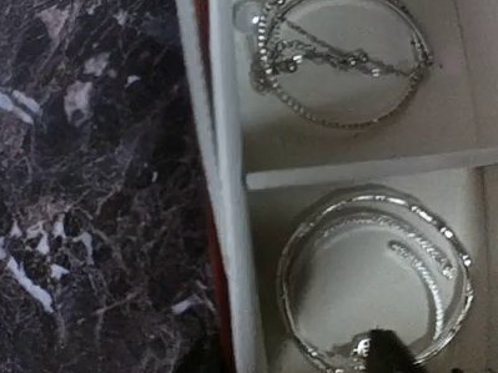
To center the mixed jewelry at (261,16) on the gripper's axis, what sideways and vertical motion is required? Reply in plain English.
In the end effector's frame, pointing the fingers straight at the mixed jewelry at (261,16) calls for a shift of 12 millimetres left and 62 millimetres up.

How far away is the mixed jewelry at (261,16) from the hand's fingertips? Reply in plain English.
The gap from the gripper tips to the mixed jewelry at (261,16) is around 106 millimetres.

